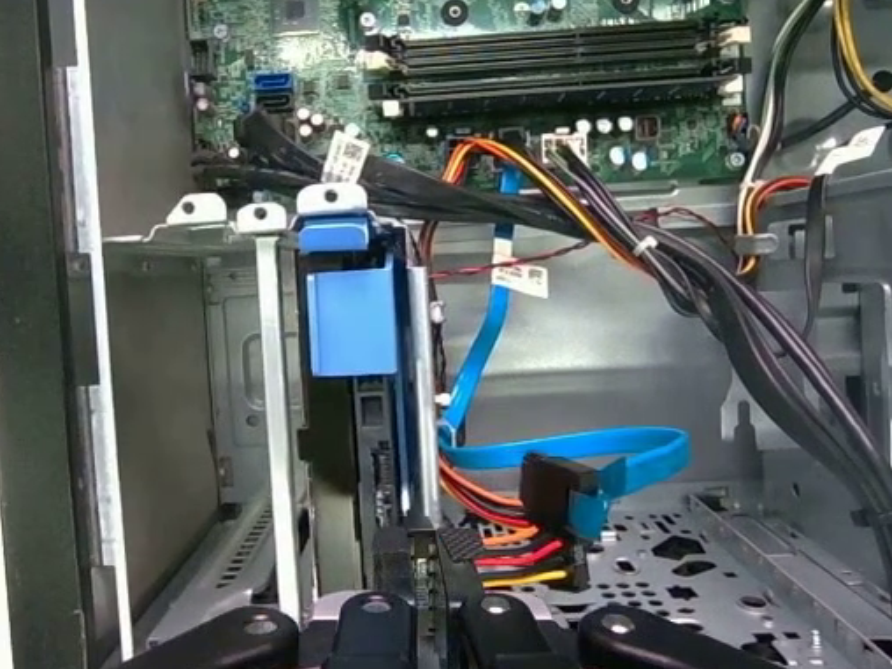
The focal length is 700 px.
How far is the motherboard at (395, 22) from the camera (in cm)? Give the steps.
True size ≈ 24.1 cm
Opposite edges: (190, 22), (743, 22)
Apparent size = 743 − 190 = 553 px
Distance from the camera = focal length × true size / apparent size = 700 × 24.1 / 553 = 30.5 cm
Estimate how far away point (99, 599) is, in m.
0.169
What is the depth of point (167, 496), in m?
0.251
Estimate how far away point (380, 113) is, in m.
0.309
